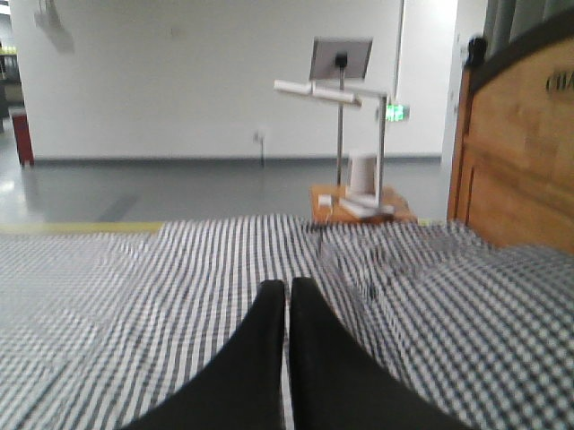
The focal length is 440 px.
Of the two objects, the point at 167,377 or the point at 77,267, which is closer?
the point at 167,377

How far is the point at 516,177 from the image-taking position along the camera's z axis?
1.165 m

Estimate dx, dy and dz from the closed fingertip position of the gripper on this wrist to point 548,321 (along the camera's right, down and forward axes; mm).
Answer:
(401, 155, 569)

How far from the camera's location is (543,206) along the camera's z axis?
1.045 metres

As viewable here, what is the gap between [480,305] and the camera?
0.805 m

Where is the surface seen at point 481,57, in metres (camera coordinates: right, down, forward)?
(0.561, -0.419, 1.297)

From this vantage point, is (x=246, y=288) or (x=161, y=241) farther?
(x=161, y=241)

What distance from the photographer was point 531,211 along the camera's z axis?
110.2 cm

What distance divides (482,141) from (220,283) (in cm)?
89.2

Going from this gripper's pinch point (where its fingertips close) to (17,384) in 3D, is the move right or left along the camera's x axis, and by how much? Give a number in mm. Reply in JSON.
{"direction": "left", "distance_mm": 490}

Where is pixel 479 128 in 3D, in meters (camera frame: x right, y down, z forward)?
(0.582, -0.223, 1.358)

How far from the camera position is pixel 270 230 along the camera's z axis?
1304mm

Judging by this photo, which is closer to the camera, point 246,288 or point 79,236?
point 246,288

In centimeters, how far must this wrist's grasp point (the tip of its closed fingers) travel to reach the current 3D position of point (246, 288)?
89.1

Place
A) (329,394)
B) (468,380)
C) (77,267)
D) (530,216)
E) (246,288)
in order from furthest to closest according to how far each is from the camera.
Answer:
(77,267) → (530,216) → (246,288) → (468,380) → (329,394)

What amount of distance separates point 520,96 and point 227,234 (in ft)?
2.827

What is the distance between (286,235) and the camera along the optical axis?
1.269m

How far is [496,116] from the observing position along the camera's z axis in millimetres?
1248

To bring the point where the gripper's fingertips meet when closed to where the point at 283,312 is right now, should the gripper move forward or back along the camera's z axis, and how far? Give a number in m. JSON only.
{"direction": "back", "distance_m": 0.024}

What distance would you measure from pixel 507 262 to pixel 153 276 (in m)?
0.789

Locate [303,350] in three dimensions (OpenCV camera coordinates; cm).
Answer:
(0.3, 2.8, 8.4)

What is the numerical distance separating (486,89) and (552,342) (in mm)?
860

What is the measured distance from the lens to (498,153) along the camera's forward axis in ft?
4.096

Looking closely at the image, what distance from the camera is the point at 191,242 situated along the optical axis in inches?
50.72

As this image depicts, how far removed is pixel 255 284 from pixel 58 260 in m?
0.694

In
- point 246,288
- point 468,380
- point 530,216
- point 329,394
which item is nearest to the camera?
point 329,394

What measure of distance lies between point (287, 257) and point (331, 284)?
0.166 meters
